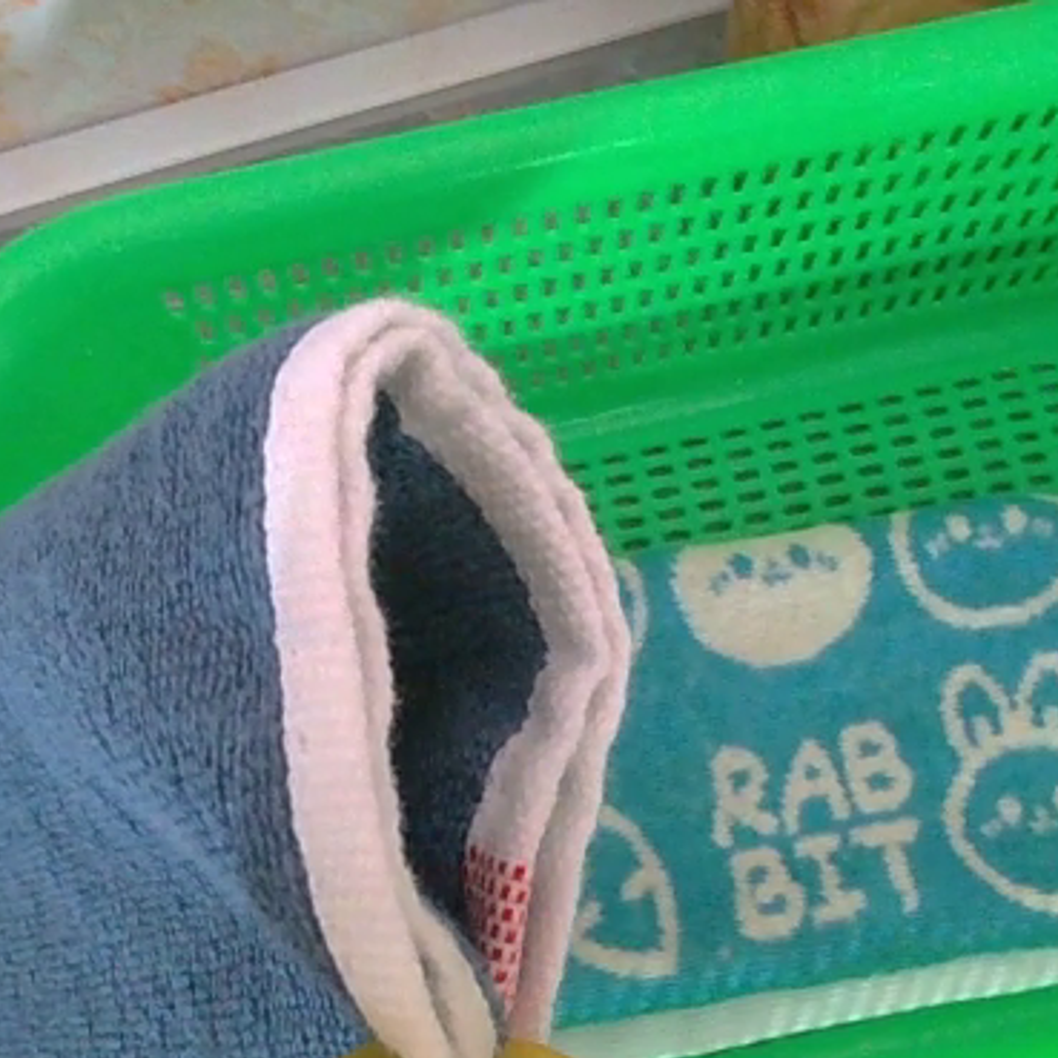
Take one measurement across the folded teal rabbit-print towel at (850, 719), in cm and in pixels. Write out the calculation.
True size ≈ 12.6 cm
Edge pixels: (814, 531), (907, 1007)
Size in the image = sqrt((907 - 814)^2 + (1007 - 531)^2) = 485 px
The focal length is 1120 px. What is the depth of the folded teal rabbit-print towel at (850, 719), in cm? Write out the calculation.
Distance from the camera = focal length * true size / size in the image = 1120 * 12.6 / 485 = 29.1 cm
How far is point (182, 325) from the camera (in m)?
0.256
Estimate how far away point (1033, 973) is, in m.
0.289
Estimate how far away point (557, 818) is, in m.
0.098
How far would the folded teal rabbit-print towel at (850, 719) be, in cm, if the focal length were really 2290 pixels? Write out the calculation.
Distance from the camera = focal length * true size / size in the image = 2290 * 12.6 / 485 = 59.5 cm
